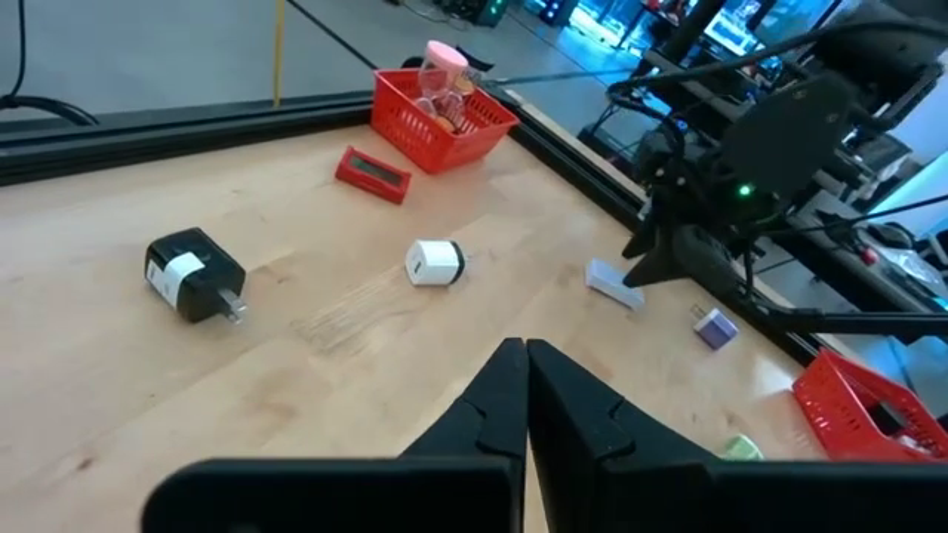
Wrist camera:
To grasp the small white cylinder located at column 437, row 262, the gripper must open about 4.5 cm.
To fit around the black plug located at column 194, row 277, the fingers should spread 3.8 cm.
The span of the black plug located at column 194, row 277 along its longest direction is 5.7 cm.
